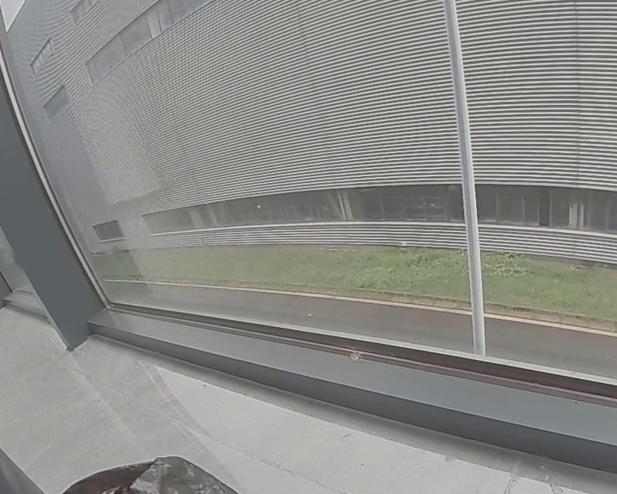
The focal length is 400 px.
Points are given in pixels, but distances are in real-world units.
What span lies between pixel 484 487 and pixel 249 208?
48.0cm

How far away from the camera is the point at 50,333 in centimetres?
125.7

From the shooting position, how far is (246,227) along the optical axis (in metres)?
0.626

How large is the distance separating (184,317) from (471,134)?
67.3cm

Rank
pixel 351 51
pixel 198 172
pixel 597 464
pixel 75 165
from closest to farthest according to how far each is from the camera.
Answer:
1. pixel 597 464
2. pixel 351 51
3. pixel 198 172
4. pixel 75 165

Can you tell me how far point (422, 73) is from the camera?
375 mm

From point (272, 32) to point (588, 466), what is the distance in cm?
58.8

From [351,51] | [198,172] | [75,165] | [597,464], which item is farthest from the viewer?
[75,165]

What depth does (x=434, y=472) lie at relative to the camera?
36.6 centimetres

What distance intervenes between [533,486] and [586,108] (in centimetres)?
36.4

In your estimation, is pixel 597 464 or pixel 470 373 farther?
pixel 470 373

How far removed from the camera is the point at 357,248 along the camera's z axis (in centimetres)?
51.0

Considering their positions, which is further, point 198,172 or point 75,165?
point 75,165

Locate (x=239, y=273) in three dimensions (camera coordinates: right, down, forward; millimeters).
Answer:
(-114, 42, 684)

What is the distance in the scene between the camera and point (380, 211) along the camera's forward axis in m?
0.469

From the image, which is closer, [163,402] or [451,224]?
[451,224]

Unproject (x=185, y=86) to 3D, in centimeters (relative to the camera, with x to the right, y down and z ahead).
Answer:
(-17.6, -22.9, 58.6)

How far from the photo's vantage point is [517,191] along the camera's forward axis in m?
0.356

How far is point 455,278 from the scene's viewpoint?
1.426 ft

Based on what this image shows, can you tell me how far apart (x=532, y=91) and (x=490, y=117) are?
4.5 centimetres

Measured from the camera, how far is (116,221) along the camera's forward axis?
87.2 cm

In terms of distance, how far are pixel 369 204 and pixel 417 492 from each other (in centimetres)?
32.9

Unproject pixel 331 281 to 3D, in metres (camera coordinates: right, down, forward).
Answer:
(0.030, 0.047, 0.563)
